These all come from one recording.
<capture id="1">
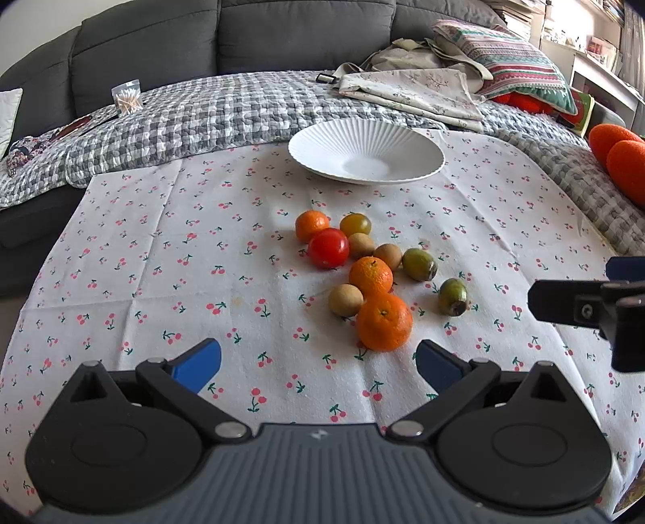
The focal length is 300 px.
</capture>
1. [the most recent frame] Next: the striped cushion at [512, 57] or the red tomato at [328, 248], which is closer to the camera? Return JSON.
{"answer": "red tomato"}
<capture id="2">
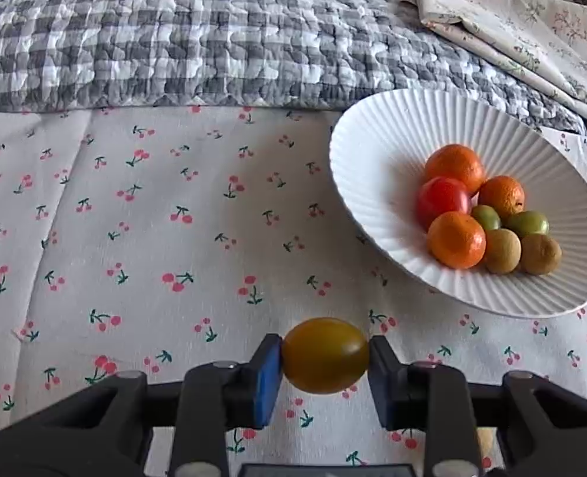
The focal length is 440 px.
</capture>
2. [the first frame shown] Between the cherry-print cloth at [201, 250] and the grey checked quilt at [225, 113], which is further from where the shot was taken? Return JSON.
{"answer": "grey checked quilt"}
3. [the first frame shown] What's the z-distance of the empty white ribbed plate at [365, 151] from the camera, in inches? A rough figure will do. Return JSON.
{"answer_in": 17}
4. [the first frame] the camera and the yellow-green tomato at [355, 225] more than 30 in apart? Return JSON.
{"answer": false}
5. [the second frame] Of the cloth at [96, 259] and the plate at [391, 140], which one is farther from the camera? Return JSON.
{"answer": "plate"}
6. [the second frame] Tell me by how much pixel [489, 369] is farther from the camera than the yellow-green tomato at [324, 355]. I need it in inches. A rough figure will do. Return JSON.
{"answer_in": 4}
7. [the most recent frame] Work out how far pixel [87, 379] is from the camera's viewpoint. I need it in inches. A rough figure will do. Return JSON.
{"answer_in": 8}
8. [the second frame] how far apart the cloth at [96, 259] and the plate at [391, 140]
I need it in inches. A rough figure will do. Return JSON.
{"answer_in": 9}
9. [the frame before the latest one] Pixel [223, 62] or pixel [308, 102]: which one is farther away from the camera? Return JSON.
{"answer": "pixel [223, 62]"}
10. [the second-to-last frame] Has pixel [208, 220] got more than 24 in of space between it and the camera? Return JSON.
{"answer": false}
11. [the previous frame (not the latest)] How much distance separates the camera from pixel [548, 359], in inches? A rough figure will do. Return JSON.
{"answer_in": 8}
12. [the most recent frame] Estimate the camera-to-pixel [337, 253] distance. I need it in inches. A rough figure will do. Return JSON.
{"answer_in": 11}
